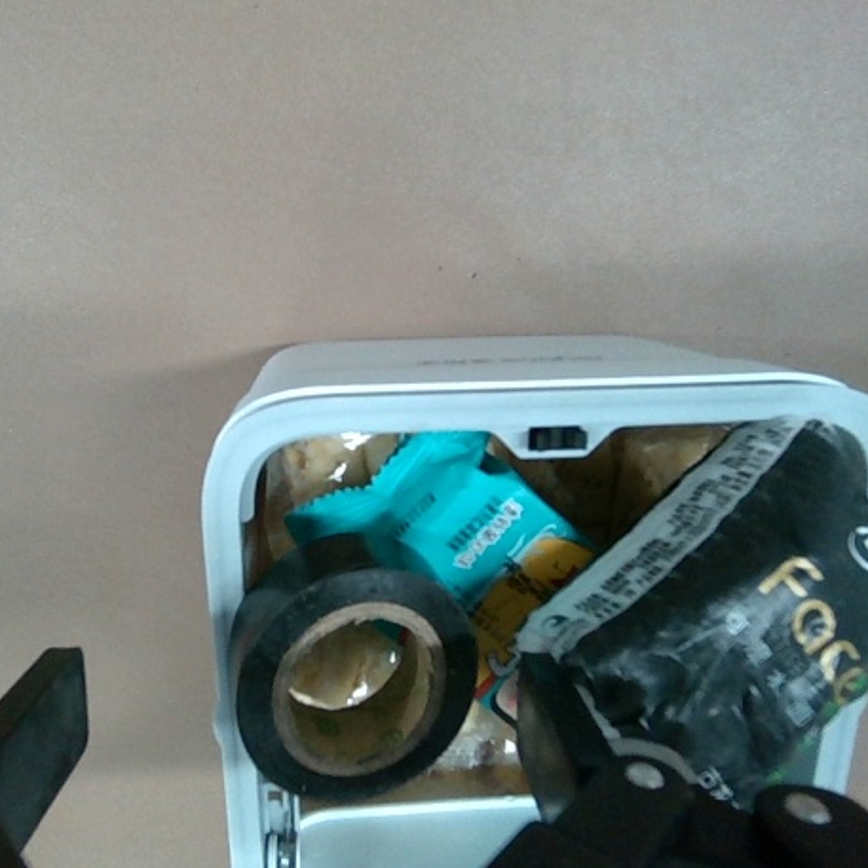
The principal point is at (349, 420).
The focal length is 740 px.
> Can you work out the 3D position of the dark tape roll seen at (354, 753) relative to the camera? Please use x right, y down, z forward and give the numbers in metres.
(0.001, 0.072, 0.159)
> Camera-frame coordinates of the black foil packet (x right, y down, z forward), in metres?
(0.079, 0.035, 0.141)
